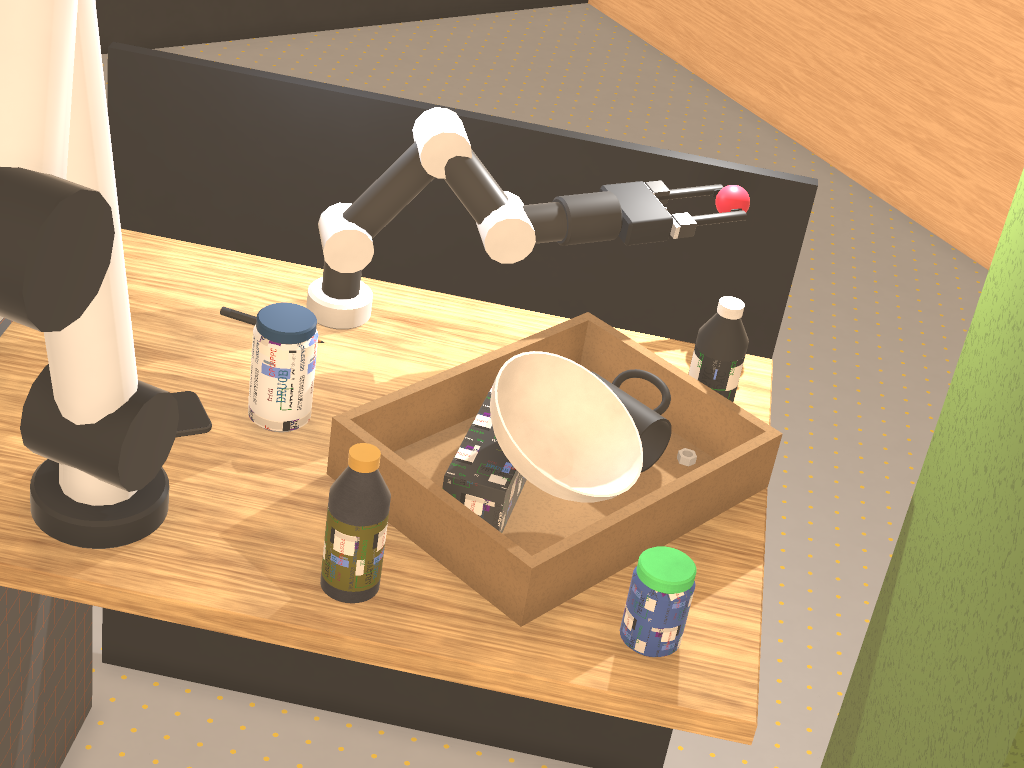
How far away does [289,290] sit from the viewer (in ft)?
7.01

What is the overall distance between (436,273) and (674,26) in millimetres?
3183

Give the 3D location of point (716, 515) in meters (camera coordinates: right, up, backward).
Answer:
(0.225, -0.145, -1.866)

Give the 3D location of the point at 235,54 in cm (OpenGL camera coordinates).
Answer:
(-79.4, 94.7, -487.7)

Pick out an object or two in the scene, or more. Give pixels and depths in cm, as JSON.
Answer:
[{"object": "nut", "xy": [686, 457], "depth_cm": 193.0}]

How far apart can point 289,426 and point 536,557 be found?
14.76 inches

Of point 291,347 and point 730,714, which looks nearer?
point 730,714

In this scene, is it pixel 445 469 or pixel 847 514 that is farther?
pixel 847 514

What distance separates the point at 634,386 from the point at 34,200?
1000 millimetres

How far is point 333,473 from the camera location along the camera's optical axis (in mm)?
1822

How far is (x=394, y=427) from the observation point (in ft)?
6.09

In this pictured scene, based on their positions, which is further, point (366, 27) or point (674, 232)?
point (366, 27)

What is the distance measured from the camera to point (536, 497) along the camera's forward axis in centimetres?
184.5

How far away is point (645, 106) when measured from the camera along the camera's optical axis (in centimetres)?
497.7

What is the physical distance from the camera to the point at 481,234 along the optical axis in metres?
1.98

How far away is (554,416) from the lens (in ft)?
6.04

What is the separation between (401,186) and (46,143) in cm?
83.7

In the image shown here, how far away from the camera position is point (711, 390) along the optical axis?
1.94 metres
